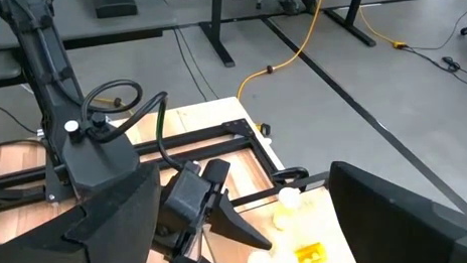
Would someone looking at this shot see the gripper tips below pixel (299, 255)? No
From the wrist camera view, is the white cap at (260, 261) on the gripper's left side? No
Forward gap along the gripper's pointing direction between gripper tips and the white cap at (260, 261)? About 17.1 centimetres
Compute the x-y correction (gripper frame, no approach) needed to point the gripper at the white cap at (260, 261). Right: 3.2 centimetres / down: 20.3 centimetres
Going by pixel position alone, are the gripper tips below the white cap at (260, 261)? No
